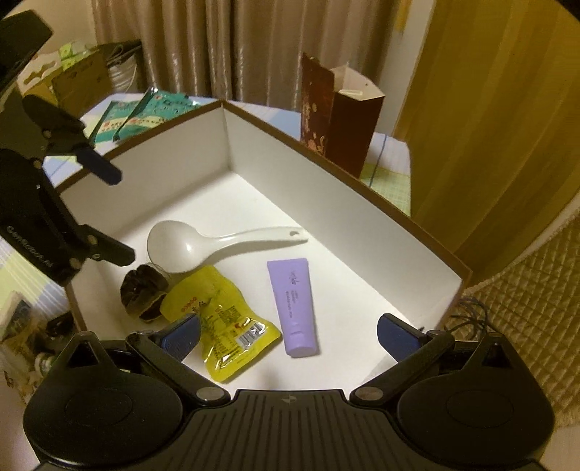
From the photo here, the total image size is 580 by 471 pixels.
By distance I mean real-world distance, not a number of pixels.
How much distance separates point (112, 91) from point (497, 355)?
5.475 feet

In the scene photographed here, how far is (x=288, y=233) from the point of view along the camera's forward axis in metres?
0.340

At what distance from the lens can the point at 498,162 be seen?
421 millimetres

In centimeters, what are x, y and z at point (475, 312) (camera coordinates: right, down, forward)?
(55.9, 18.7, 64.3)

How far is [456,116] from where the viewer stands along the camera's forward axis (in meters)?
0.396

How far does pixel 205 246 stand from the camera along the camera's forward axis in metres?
0.320

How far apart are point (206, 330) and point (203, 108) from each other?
0.277 m

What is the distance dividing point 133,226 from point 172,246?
84 mm

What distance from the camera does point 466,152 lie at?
17.68 inches

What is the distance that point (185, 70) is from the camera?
3.948 ft

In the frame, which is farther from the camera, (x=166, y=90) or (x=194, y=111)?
(x=166, y=90)

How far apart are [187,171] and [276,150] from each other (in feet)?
0.458

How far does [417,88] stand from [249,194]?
1.209ft

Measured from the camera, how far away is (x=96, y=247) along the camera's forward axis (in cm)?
15.1

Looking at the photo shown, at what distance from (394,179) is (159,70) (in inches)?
61.69

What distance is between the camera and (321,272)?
0.320 meters

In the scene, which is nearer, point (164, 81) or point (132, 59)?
point (132, 59)

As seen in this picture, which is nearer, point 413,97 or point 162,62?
point 413,97

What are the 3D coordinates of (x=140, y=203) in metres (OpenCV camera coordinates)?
(-0.200, -0.063, 0.323)

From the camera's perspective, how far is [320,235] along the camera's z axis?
0.334m

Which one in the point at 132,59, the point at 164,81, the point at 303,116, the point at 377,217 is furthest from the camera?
the point at 164,81

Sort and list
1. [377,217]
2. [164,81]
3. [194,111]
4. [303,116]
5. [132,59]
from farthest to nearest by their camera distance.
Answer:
[164,81]
[132,59]
[303,116]
[194,111]
[377,217]

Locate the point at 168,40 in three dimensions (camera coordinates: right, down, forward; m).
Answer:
(-0.650, -1.154, 1.034)
